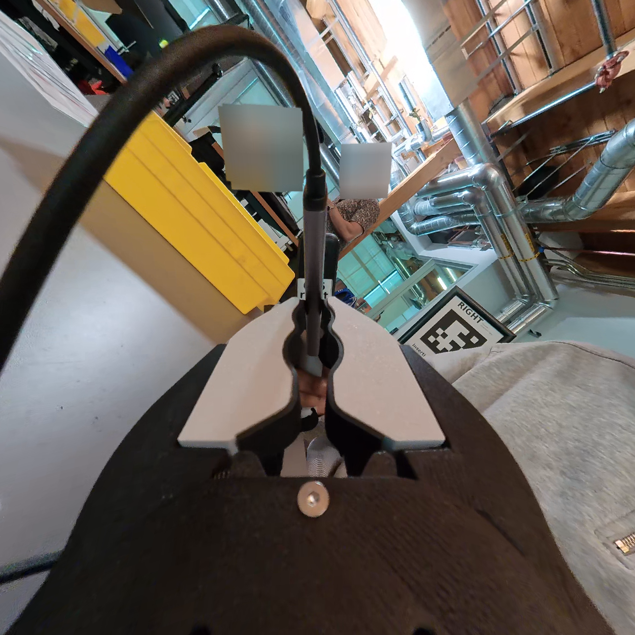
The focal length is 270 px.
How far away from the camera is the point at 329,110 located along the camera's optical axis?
4.641m

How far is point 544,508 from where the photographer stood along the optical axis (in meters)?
0.221

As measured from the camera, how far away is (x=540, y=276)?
264.1cm

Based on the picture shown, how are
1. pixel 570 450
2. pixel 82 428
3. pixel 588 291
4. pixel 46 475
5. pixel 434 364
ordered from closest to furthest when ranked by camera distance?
pixel 46 475
pixel 82 428
pixel 570 450
pixel 434 364
pixel 588 291

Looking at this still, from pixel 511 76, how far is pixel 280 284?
11.767ft

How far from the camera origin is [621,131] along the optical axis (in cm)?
158.0

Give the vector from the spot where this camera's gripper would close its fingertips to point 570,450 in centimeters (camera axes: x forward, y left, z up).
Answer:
(9.9, -23.3, -13.1)

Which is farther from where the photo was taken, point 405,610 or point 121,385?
point 121,385

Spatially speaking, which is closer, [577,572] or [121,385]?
[121,385]

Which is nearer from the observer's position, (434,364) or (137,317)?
(137,317)

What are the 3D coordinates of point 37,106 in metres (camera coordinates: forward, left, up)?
(0.327, 0.344, 0.259)

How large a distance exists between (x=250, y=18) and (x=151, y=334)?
6.383m

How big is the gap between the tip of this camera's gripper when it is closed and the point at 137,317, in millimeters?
149

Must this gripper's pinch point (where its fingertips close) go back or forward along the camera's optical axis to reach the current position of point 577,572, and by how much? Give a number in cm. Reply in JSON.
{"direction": "forward", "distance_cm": 4.6}

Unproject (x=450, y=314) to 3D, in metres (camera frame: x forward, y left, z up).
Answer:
(0.928, -0.464, 0.011)

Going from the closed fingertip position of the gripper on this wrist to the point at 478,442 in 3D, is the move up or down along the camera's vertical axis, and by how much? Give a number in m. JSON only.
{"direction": "down", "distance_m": 0.039}

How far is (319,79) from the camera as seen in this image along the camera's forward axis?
412.3cm

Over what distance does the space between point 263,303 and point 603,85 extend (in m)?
2.541

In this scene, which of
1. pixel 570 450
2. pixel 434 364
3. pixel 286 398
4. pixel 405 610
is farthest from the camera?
pixel 434 364

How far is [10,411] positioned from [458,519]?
155 mm

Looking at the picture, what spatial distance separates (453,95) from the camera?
87.81 inches

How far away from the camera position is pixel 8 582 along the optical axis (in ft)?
0.252

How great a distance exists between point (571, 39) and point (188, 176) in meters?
3.386

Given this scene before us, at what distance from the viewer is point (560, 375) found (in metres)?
0.313

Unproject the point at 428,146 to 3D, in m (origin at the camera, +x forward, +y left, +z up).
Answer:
(3.482, -1.450, 2.237)

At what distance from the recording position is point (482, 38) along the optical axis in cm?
247.6
